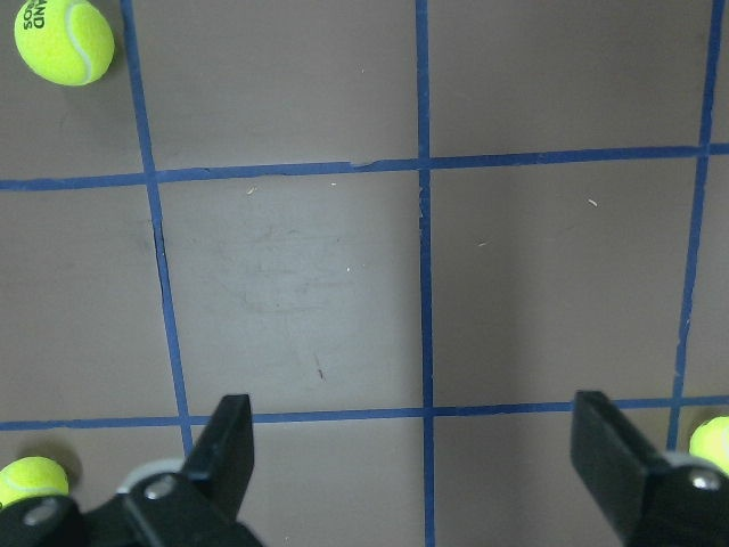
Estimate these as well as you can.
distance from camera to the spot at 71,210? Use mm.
472
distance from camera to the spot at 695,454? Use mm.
516
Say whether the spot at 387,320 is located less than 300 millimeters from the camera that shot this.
Nope.
